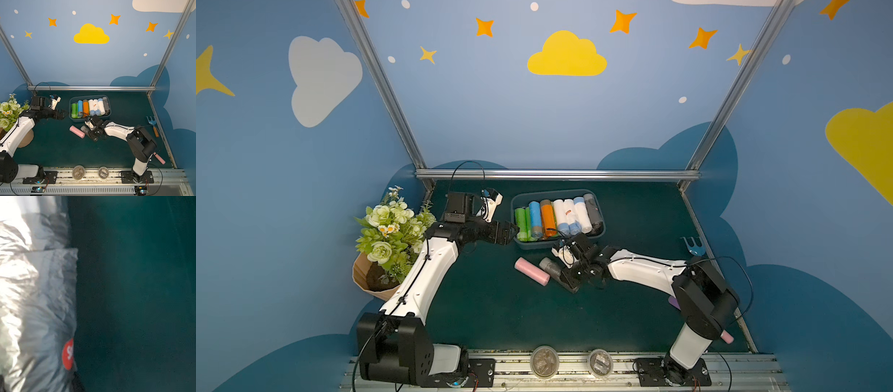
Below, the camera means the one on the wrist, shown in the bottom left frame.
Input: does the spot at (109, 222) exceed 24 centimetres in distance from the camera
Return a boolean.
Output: false
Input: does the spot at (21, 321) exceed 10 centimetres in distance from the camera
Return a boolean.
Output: false
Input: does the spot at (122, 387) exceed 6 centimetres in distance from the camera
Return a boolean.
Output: true
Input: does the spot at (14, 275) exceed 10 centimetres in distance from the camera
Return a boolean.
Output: false
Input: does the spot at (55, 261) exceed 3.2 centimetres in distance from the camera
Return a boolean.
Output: true
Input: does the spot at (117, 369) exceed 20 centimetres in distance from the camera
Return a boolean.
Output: false
